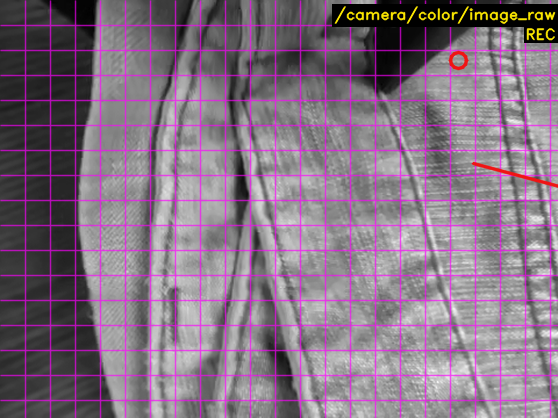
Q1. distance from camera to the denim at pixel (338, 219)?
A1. 9.3 cm

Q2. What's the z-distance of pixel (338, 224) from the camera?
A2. 9.3 cm

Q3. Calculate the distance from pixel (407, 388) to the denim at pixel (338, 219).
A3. 4.6 cm

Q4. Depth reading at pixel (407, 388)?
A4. 9.5 cm

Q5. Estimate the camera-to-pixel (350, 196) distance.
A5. 9.4 cm

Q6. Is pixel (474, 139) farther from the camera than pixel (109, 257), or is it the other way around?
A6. Pixel (474, 139)

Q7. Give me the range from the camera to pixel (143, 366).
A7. 8.6 cm

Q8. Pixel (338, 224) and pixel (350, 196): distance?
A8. 0.8 cm

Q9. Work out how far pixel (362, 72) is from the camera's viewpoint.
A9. 9.7 cm

